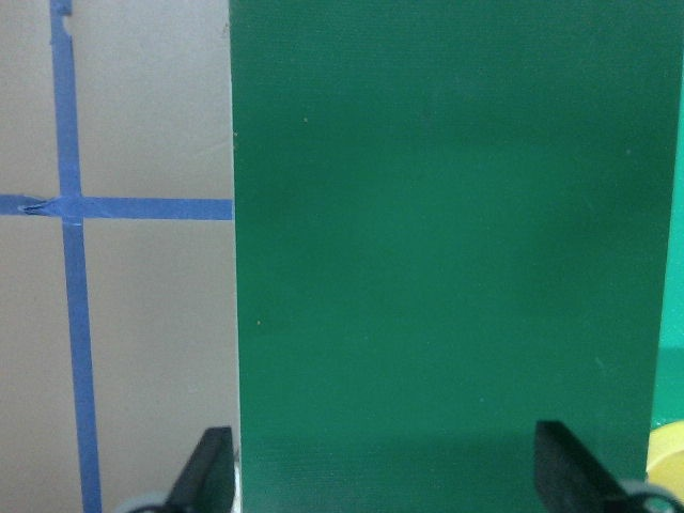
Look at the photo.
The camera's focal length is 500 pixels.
1. The spot at column 22, row 370: how much farther than the spot at column 289, row 371? No need to be exact. Reply in plain English.
Estimated 7 cm.
2. Say the depth of the spot at column 649, row 87. No need to be exact. Reply in plain English.
I'd say 16 cm.
3. hey which is further back, the spot at column 270, row 309 or the spot at column 206, row 43
Reply in plain English.
I think the spot at column 206, row 43.
4. How far is the spot at column 119, row 41 from me, looking through this camera? No need to be exact. Reply in plain English.
Approximately 23 cm.
5. If I drew a straight line from the spot at column 270, row 309 to the spot at column 289, row 371, how long would it be? No need to be exact. Reply in plain English.
Just about 2 cm.
